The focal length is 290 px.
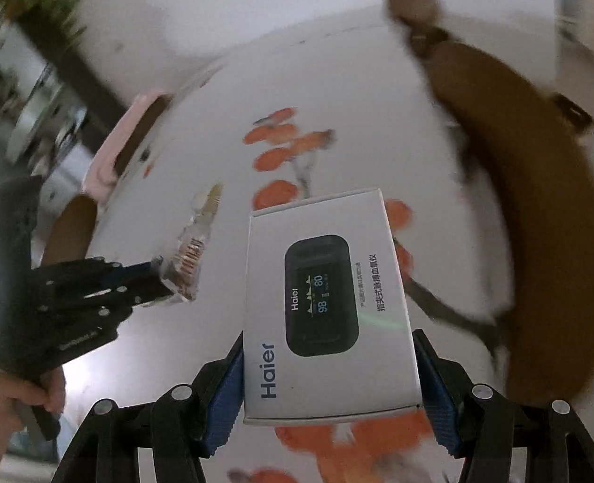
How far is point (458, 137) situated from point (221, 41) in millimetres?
1046

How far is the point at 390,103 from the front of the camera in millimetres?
377

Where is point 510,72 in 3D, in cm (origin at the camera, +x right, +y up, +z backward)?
(22.9, 20.0, -21.6)

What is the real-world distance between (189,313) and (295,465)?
21.1 cm

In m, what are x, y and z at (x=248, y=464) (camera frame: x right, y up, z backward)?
(-0.053, -0.204, -0.206)

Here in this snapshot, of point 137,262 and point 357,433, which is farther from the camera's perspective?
point 137,262

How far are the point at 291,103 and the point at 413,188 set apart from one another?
1.015ft

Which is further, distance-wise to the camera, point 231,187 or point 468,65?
point 231,187

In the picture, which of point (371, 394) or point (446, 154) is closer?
point (371, 394)

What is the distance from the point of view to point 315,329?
3.72 inches

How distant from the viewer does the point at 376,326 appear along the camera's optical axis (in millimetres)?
88

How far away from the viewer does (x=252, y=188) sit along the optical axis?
0.39m

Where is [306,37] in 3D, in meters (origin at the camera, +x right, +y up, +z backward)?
(0.007, 0.606, -0.699)

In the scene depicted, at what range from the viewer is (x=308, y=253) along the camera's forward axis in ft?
0.36

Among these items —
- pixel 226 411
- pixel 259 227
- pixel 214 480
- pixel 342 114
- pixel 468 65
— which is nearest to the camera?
pixel 226 411

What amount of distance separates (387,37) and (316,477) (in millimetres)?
778

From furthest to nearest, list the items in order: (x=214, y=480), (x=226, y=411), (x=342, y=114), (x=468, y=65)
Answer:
1. (x=342, y=114)
2. (x=468, y=65)
3. (x=214, y=480)
4. (x=226, y=411)

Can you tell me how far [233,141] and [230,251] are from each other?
23.9 cm

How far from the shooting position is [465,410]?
2.39 inches

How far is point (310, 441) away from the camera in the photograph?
19.9 cm

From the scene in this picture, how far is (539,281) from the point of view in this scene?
0.17m

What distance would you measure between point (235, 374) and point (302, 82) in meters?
0.56

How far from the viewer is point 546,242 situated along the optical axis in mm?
173
